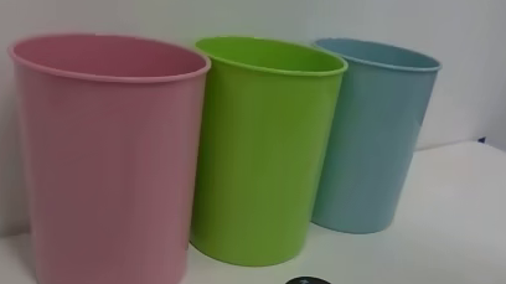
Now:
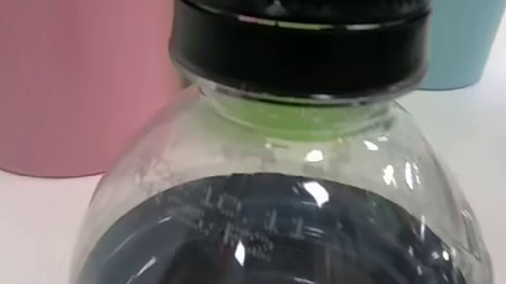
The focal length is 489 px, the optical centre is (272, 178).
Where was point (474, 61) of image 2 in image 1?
[388, 212]
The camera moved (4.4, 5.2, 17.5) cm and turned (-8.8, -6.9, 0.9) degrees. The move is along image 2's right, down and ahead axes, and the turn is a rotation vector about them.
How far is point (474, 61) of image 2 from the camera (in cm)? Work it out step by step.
Same point in image 1: (388, 212)
Lens distortion: small
Without the rotation = (388, 212) rotated by (8.8, 6.9, -0.9) degrees = (453, 134)
Parallax in y = 134 - 61 = 73 px
Pixels from centre = 134 - 178 = -44 px
Depth = (focal length * move down - pixels from centre * move ahead) / parallax = (489 * 5.2 - (-44) * 17.5) / 73 = (2542.8 - (-770)) / 73 = 3312.8 / 73 = 45.4 cm
